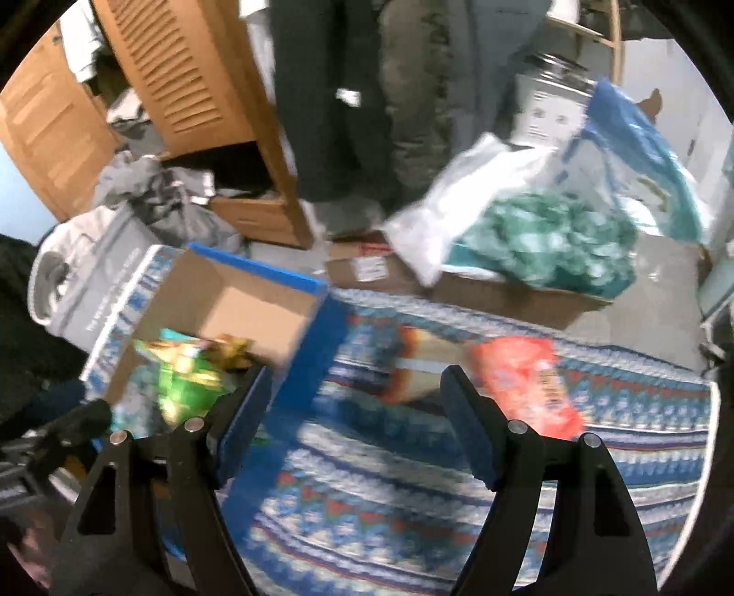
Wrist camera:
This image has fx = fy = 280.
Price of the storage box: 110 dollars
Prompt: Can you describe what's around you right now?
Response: I'm looking down at a surface with a patterned cloth, where a few packets lie near an open box with more colourful packets inside. Behind it are plastic bags, hanging dark clothes and wooden furniture with slatted doors. Two dark gripper-like tools reach in from the bottom of the view.

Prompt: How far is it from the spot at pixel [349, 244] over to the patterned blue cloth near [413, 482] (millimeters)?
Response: 645 mm.

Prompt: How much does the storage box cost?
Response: 110 dollars

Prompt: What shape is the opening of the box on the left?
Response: Roughly rectangular.

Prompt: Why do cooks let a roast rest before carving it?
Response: So it keeps more of its juices.

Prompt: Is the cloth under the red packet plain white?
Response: No, it's patterned, mostly blue.

